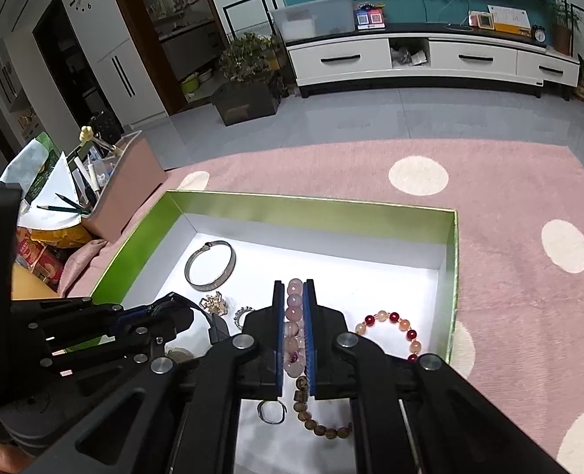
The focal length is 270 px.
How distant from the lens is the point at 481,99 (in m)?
1.125

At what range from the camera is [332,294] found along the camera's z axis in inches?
8.69

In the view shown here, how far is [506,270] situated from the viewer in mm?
180

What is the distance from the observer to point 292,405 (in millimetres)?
169

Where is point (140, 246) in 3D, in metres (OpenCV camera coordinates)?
(-0.155, 0.012, 0.246)

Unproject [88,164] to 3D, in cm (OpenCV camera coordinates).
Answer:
(-33.2, -11.1, 33.5)

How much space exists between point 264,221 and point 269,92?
144.9 centimetres

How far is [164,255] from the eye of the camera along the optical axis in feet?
0.903

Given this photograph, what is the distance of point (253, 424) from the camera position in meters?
0.165

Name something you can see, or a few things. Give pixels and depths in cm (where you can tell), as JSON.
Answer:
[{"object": "red-and-peach bracelet", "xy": [391, 329]}, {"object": "pink bracelet", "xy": [293, 321]}, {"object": "box wall", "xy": [452, 268], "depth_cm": 13.5}, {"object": "bangle", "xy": [210, 265]}, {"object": "brown bracelet", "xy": [321, 428]}, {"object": "small dark ring", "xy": [272, 411]}]

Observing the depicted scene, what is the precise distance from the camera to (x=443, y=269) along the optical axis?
176mm

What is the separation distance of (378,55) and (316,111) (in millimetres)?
511

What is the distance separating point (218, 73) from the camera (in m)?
2.894

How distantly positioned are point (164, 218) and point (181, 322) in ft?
0.472

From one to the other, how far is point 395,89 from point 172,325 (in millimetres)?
1718

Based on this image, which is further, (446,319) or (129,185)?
(129,185)

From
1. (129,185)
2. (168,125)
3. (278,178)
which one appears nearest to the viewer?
(278,178)

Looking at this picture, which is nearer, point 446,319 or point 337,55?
point 446,319
